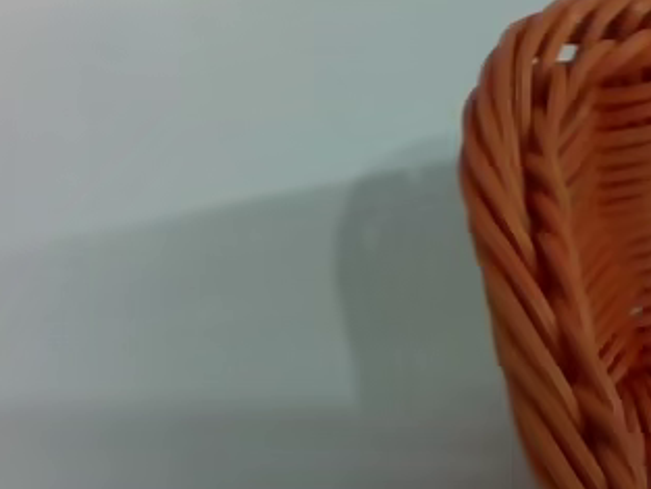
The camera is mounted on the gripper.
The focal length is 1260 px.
Please tell me the depth of point (233, 200) as seen from the camera. Report lengths in metres. Roughly is fine.
I'd say 0.25 meters.

Please tell me the depth of point (348, 202) as seen from the camera. Report lengths in metres. Roughly is fine.
I'd say 0.25 meters.

Please tell me the depth of point (454, 26) as seen from the camera. Report lengths in metres. Roughly is fine.
I'd say 0.28 meters.

Please tell me the depth of point (365, 192) as seen from the camera. Report lengths in metres. Roughly is fine.
I'd say 0.26 meters.

Please tell me the depth of point (441, 73) as seen from the camera. Report lengths in metres. Roughly is fine.
I'd say 0.27 meters.

Please tell me the depth of point (591, 417) as seen from the camera. Report lengths in metres. Roughly is fine.
I'd say 0.15 meters.

How far into the scene is point (462, 9), counting from the camera (metres)? Roughly is fine.
That's 0.28 meters.

Taking depth into account, what's the distance between point (591, 417) and point (462, 9) (metres)? Roughly is fine.
Around 0.15 meters.

